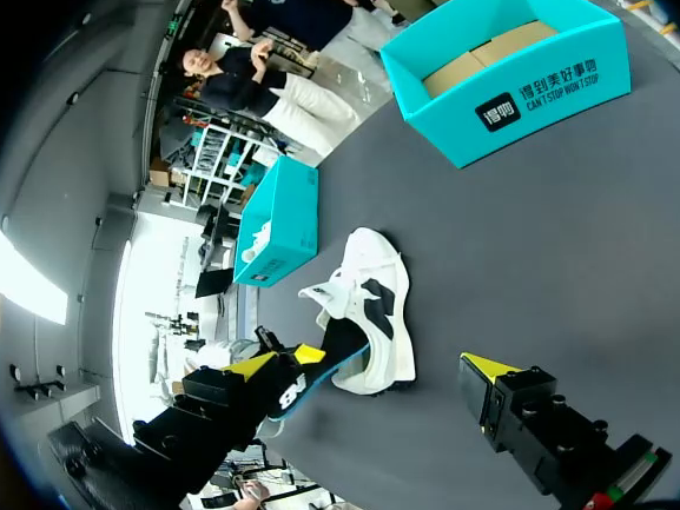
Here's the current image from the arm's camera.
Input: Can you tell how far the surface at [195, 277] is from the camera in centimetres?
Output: 383.2 cm.
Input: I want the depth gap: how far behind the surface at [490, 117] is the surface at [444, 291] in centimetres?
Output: 9.3 cm.
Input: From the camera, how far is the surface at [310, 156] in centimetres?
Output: 294.5 cm.
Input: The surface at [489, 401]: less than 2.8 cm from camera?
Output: No.
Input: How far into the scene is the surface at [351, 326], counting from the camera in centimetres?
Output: 36.8 cm.
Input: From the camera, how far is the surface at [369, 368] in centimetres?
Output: 32.1 cm.
